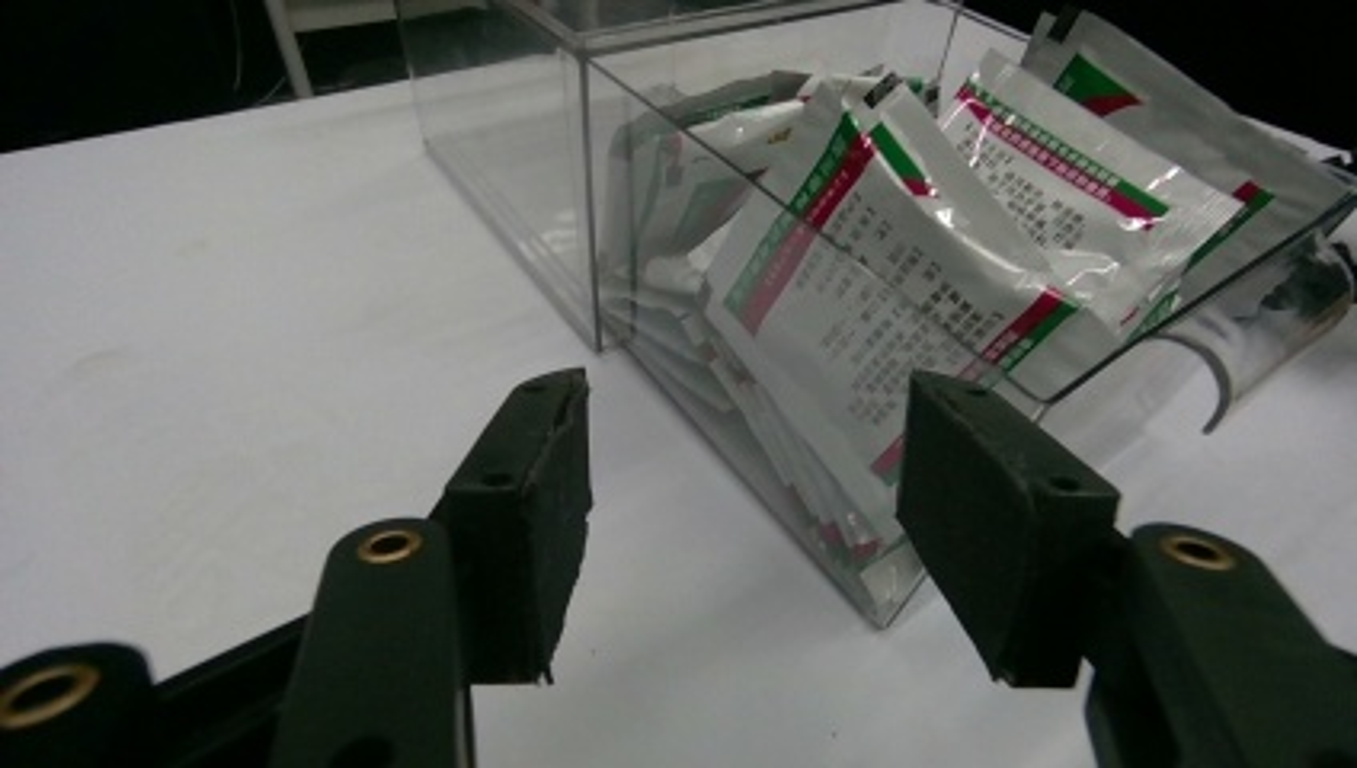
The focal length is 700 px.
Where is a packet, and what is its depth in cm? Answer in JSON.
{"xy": [1105, 200], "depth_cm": 16.4}
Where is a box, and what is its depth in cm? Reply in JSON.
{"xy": [577, 94], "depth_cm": 18.9}
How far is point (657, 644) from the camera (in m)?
0.18
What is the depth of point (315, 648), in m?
0.05
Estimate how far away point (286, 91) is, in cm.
161.9
